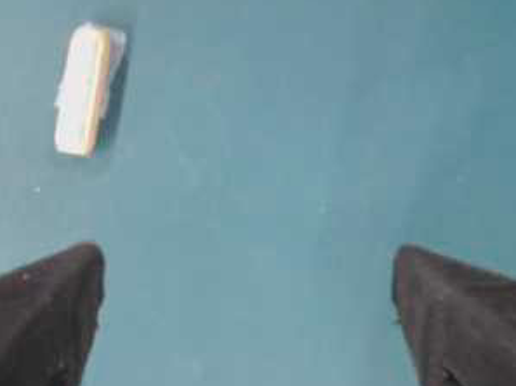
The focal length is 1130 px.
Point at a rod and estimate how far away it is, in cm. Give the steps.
Pixel: (87, 89)
Edge pixels: (70, 156), (103, 24)
Span in the image = sqrt((103 - 70)^2 + (156 - 24)^2) = 136 px
Actual span: about 2.5 cm
Distance = focal length * actual span / span in the image = 1130 * 2.5 / 136 = 20.8 cm
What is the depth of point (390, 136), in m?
0.215
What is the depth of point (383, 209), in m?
0.216
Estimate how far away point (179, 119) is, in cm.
21.5
